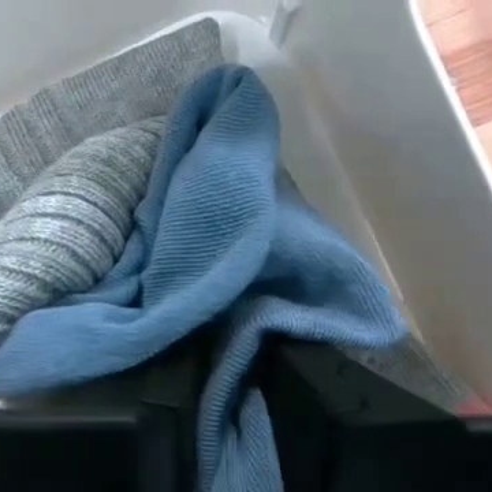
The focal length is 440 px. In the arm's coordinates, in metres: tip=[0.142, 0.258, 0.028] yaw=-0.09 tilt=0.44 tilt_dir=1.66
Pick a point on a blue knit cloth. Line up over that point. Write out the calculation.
Blue knit cloth: at (223, 260)
Going straight down, the gripper lands at: (225, 327)
Gap right in the image ≈ 0.000 m
Gap up in the image ≈ 0.015 m
Image right, in the arm's axes = (cos(yaw), sin(yaw)) = (cos(-0.09), sin(-0.09)) = (0.996, -0.090)
Image up, in the arm's axes = (-sin(yaw), cos(yaw)) = (0.090, 0.996)
Move = gap right × image right + gap up × image up = 0.000 × (0.996, -0.090) + 0.015 × (0.090, 0.996) = (0.001, 0.015) m
Goal = tip + move = (0.142, 0.258) + (0.001, 0.015) = (0.143, 0.273) m
Length of the move = √(0.001² + 0.015²) = 0.015 m
Lined up already (within 0.02 m)? 0.015 < 0.02, so yes
